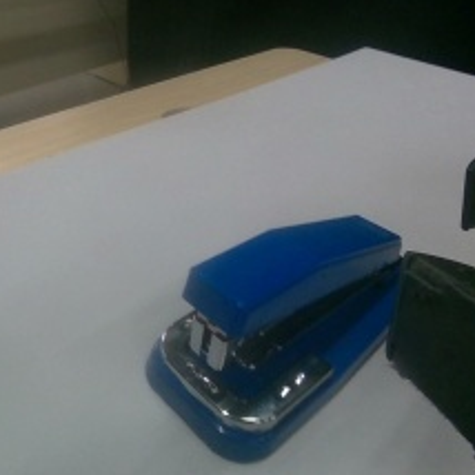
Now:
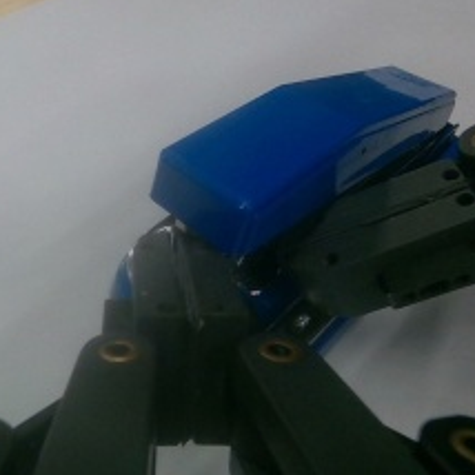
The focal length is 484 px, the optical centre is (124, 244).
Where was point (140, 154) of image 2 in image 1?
[172, 266]
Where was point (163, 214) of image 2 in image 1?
[189, 309]
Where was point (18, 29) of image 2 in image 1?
[81, 163]
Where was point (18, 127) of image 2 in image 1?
[80, 239]
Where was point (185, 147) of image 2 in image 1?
[209, 267]
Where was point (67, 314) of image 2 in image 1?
[115, 379]
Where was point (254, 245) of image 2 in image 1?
[250, 331]
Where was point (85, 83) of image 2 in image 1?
[131, 208]
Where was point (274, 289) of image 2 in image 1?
[264, 365]
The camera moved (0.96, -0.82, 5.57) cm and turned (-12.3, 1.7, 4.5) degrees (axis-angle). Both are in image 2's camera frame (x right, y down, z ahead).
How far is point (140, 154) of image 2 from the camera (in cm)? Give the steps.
In image 1: (172, 266)
Lens distortion: small
Without the rotation = (172, 266) rotated by (12.3, -1.7, -4.5) degrees = (156, 158)
Disparity in x = 156 - 140 = 16 px
Pixels from centre = 156 - 124 = 32 px
Depth = (focal length * move right - pixels from centre * move ahead) / disparity = (484 * 0.96 - 32 * 5.57) / 16 = (464.64 - 178.24) / 16 = 286.4 / 16 = 17.9 cm
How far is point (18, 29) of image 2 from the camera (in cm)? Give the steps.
In image 1: (81, 163)
Lens distortion: small
Without the rotation = (81, 163) rotated by (12.3, -1.7, -4.5) degrees = (52, 55)
Disparity in x = 52 - 18 = 34 px
Pixels from centre = 52 - 124 = -72 px
Depth = (focal length * move right - pixels from centre * move ahead) / disparity = (484 * 0.96 - (-72) * 5.57) / 34 = (464.64 - (-401.04)) / 34 = 865.68 / 34 = 25.5 cm
